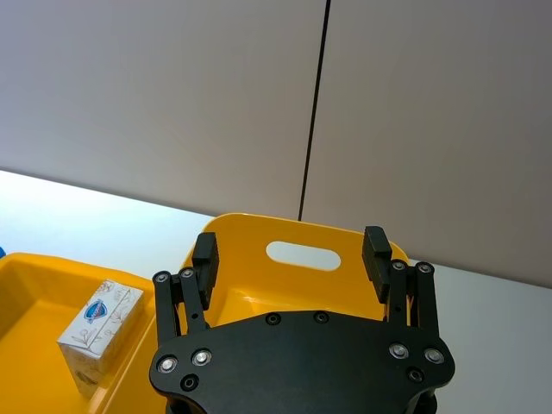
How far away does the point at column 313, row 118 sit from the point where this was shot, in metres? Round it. It's 0.38 metres away.
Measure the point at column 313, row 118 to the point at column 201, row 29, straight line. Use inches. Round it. Roughly 6 inches in a straight line.
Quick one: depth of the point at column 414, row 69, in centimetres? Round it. The depth is 32 centimetres.
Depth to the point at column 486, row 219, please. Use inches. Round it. Roughly 15 inches from the viewpoint.
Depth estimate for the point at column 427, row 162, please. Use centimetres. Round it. Roughly 37 centimetres.
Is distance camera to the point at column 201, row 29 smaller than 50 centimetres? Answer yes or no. yes
